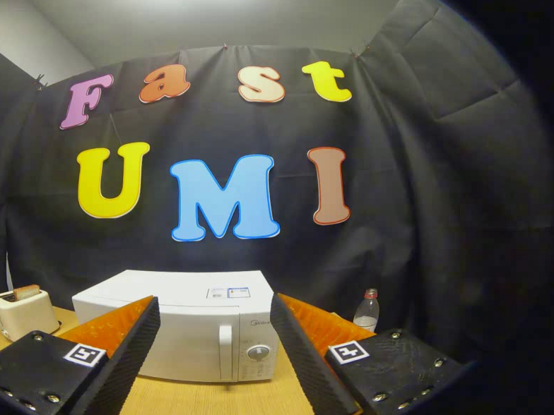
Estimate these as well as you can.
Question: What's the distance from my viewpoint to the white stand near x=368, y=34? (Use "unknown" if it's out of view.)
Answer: unknown

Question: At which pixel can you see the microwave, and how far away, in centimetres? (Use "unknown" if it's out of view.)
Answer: x=183, y=329, 31.0 centimeters

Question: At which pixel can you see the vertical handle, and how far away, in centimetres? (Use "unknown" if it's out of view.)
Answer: x=225, y=352, 31.9 centimeters

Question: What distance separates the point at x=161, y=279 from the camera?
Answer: 47.8 centimeters

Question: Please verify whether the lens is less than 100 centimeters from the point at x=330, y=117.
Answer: yes

